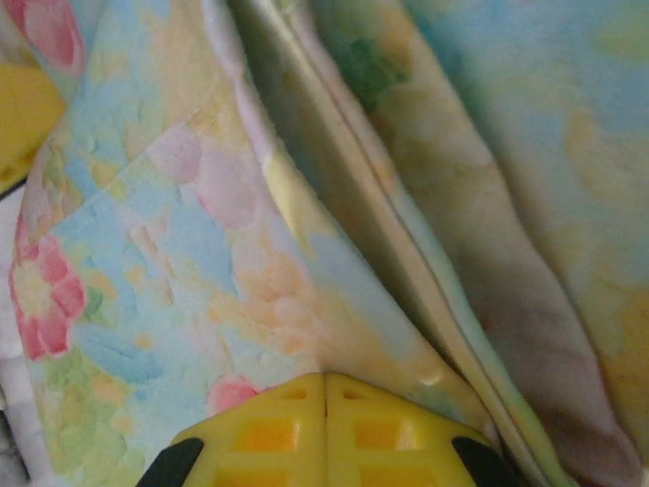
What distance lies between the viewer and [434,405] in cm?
7.3

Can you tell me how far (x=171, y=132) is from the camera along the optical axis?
0.097m

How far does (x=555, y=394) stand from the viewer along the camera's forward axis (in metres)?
0.071

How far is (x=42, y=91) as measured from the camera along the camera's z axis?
14.8 centimetres

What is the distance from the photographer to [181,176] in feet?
0.322

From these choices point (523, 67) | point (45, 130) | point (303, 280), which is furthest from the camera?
point (45, 130)

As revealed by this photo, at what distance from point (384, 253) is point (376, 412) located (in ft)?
0.095

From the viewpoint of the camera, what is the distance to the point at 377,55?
7.5 centimetres

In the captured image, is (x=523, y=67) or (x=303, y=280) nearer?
(x=523, y=67)

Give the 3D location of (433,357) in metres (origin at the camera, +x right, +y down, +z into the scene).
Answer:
(0.020, 0.020, 0.071)

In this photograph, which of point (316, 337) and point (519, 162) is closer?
point (519, 162)

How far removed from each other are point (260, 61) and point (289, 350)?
6.3 cm

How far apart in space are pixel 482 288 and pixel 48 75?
167 mm

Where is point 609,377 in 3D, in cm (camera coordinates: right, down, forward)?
(4.8, 2.2, 6.5)

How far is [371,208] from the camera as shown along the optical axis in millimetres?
73

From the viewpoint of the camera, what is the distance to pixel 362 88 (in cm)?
7.9

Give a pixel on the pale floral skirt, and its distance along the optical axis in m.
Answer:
[253,254], 0.090 m

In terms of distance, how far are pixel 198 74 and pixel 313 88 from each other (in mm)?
31
